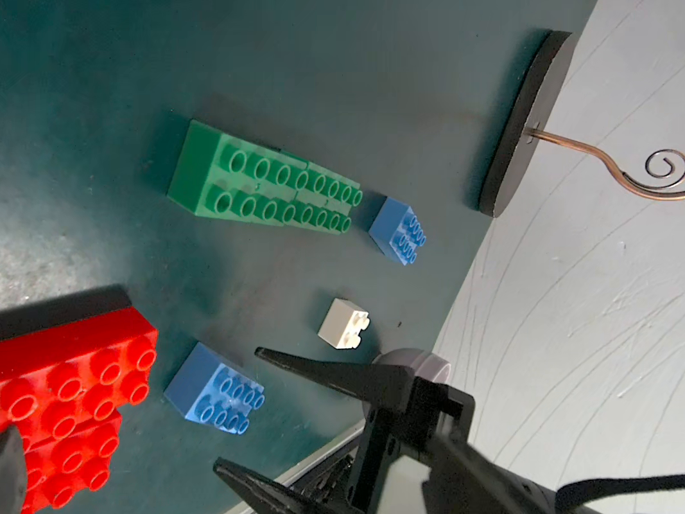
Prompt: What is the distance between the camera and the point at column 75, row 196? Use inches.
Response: roughly 5.0 in

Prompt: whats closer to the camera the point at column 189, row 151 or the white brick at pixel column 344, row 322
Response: the point at column 189, row 151

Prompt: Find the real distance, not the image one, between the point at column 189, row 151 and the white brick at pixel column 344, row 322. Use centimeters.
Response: roughly 21.9 cm

